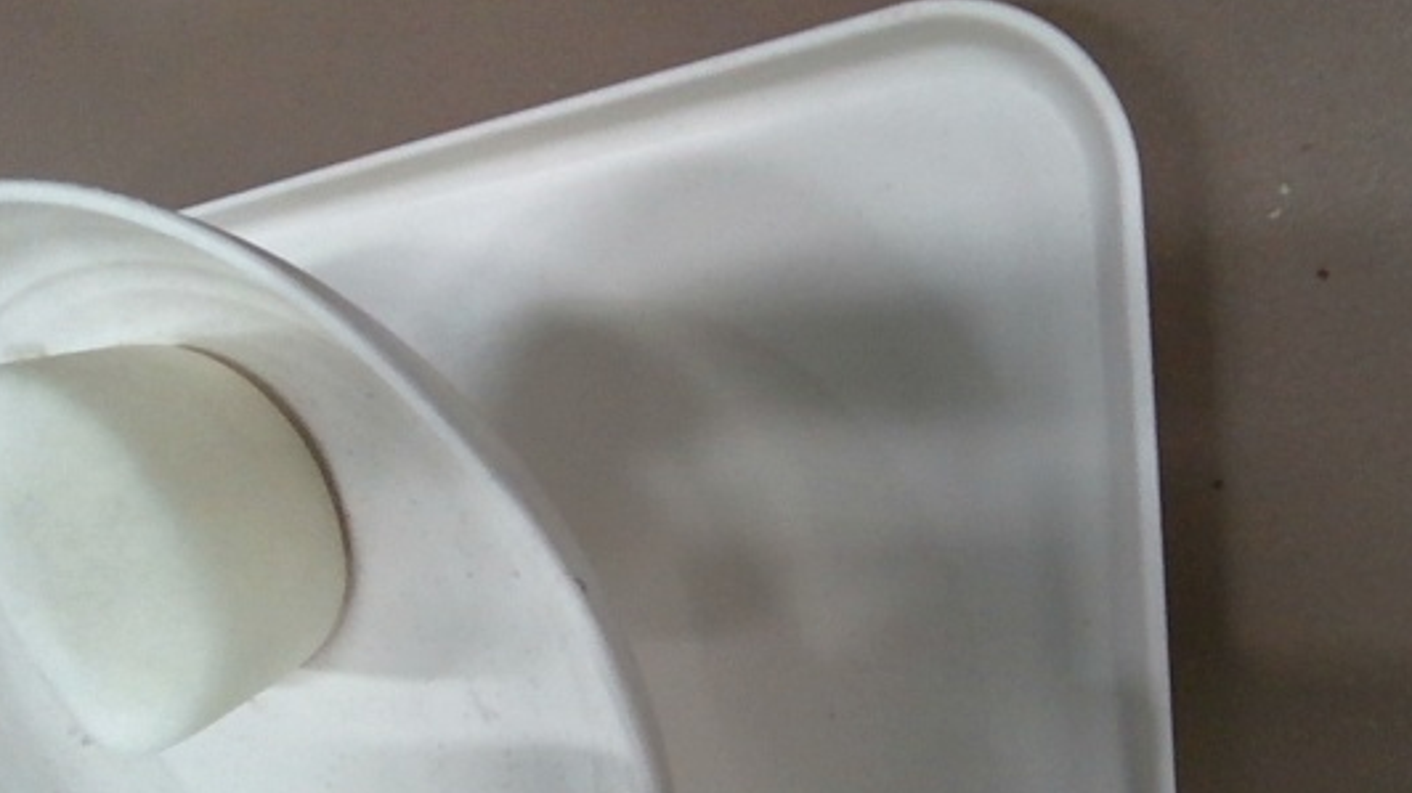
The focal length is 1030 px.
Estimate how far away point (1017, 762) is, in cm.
19.4
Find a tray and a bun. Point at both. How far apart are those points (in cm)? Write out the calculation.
Tray: pixel (948, 454), depth ~ 18.9 cm
Bun: pixel (141, 534), depth ~ 15.2 cm
Difference in the image plane ~ 12.8 cm
Depth difference = 18.9 - 15.2 = 3.7 cm
Total distance = sqrt(difference in the image plane**2 + depth difference**2) = sqrt(12.8**2 + 3.7**2) = 13.3 cm
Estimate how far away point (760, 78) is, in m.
0.19
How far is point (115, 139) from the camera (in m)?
0.30
